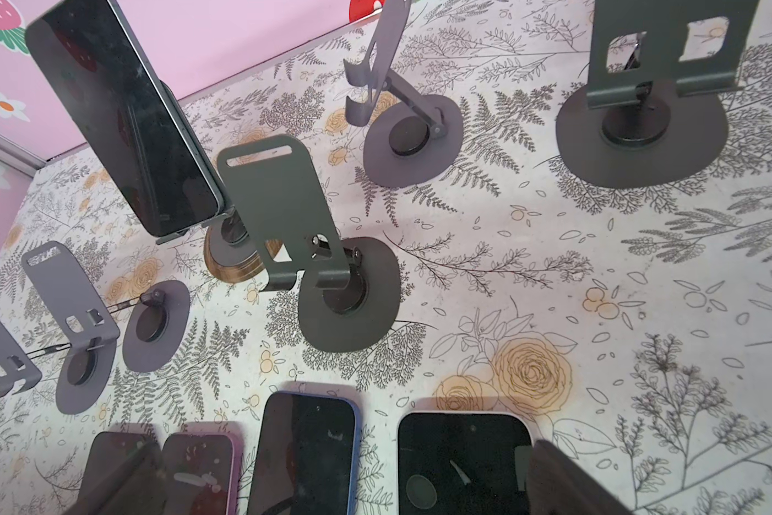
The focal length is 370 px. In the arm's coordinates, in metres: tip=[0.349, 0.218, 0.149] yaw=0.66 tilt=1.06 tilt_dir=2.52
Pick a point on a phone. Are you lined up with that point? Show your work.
Phone: pixel (121, 114)
Spot straight below the gripper: (450, 472)
Error right in the image ≈ -0.163 m
Error up in the image ≈ 0.198 m
Image right, in the arm's axes = (cos(yaw), sin(yaw)) = (cos(0.66), sin(0.66)) = (0.790, 0.613)
Image up, in the arm's axes = (-sin(yaw), cos(yaw)) = (-0.613, 0.790)
Move = error right × image right + error up × image up = -0.163 × (0.790, 0.613) + 0.198 × (-0.613, 0.790) = (-0.250, 0.057) m
Target = tip + move = (0.349, 0.218) + (-0.250, 0.057) = (0.099, 0.275) m
Distance to move = √((-0.250)² + 0.057²) = 0.256 m
Lined up (within 0.02 m)? 0.256 ≥ 0.02, so no
